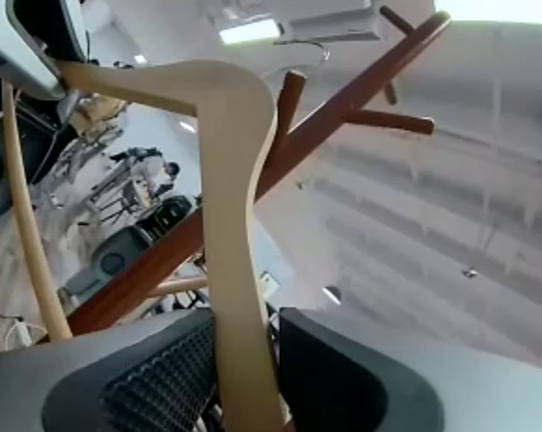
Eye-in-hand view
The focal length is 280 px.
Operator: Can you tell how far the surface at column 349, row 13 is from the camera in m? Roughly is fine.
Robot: roughly 1.5 meters
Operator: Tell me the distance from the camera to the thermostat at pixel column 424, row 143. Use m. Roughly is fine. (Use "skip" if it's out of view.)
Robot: skip
